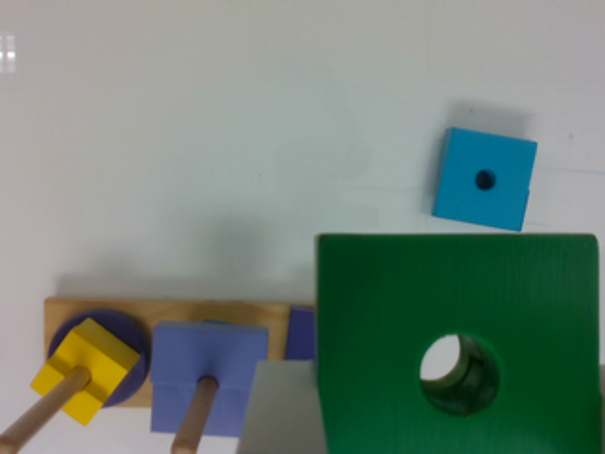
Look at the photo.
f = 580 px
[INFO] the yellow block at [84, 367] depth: 41 cm
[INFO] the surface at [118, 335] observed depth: 44 cm
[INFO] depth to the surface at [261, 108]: 47 cm
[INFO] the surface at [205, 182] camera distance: 47 cm
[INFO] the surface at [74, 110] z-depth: 47 cm
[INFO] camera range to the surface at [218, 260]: 48 cm
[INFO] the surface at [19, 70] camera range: 46 cm
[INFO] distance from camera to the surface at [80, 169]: 47 cm
